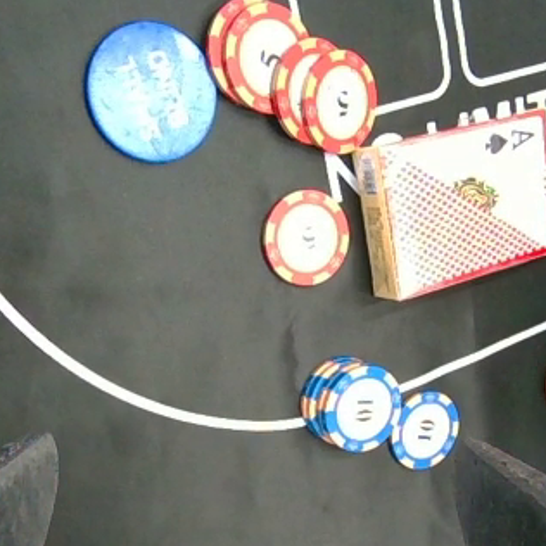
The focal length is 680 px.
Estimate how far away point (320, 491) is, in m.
0.321
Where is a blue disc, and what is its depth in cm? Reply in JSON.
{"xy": [149, 82], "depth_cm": 24.7}
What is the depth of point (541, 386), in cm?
36.5
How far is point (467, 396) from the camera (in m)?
0.345
